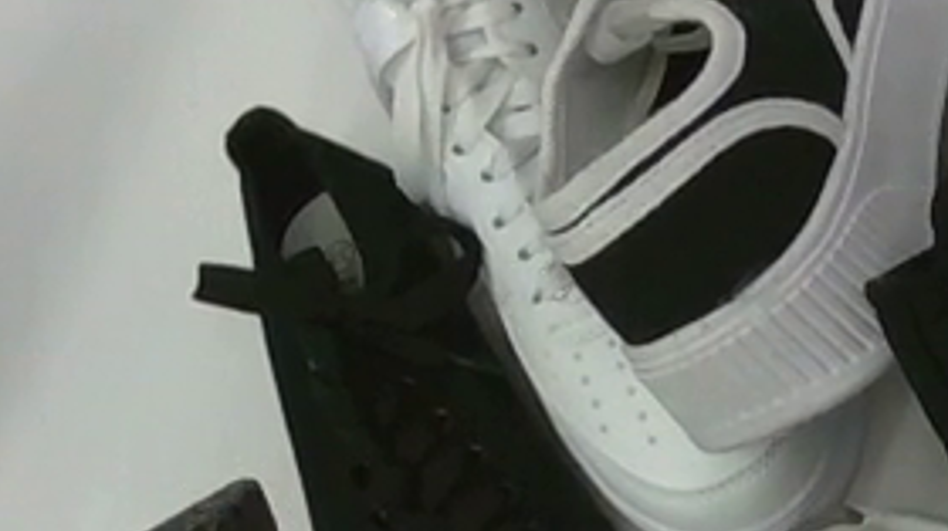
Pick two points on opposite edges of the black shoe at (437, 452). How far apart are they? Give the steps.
Actual span ≈ 7.7 cm
Edge pixels: (310, 505), (535, 412)
Span in the image = √((535 − 310)² + (505 − 412)²) = 243 px
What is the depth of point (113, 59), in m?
0.59
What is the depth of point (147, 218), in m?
0.54
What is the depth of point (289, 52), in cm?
55.6
